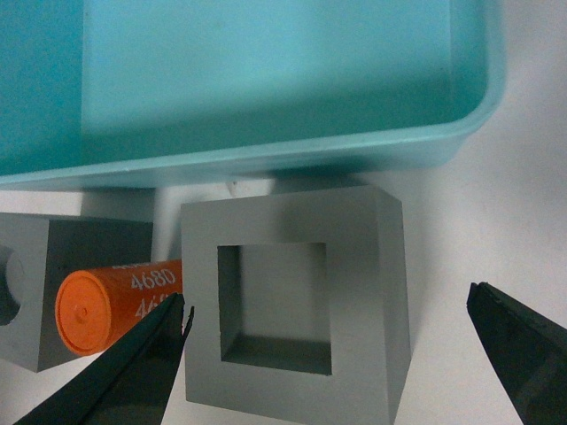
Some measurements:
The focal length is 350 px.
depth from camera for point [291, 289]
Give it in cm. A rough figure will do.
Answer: 15
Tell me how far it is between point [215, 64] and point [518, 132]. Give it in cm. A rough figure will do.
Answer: 20
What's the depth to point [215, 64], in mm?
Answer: 259
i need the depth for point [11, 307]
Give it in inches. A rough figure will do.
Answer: 9
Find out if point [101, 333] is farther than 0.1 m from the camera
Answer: Yes.
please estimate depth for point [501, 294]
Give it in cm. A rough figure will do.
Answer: 9
